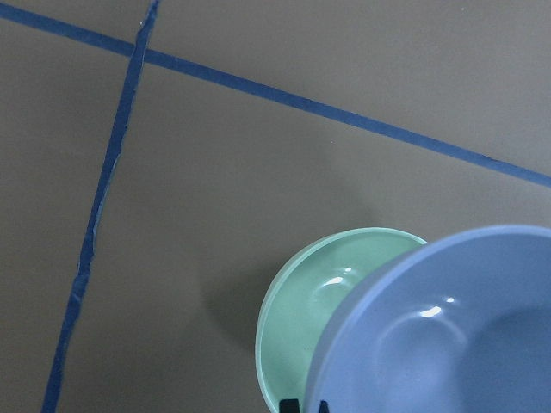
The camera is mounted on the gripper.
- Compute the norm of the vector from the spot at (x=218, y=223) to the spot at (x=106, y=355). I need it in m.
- approximately 0.122 meters
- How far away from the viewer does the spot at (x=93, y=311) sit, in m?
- approximately 0.280 meters
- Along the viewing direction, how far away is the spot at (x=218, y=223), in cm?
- approximately 29.5 centimeters
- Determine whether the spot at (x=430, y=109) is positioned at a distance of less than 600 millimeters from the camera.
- yes
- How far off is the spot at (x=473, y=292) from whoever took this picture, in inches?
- approximately 7.9 inches
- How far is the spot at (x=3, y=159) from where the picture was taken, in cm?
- approximately 26.3 centimeters
